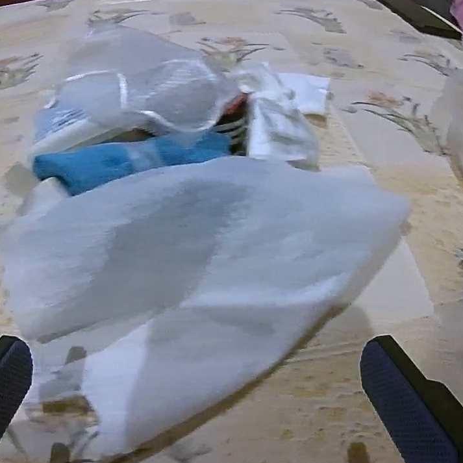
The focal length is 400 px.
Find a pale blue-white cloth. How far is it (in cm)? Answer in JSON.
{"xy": [196, 247], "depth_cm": 16.0}
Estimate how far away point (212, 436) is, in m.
0.131
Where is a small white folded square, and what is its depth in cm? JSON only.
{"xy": [306, 91], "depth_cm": 26.9}
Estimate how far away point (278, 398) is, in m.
0.141
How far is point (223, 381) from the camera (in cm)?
14.5
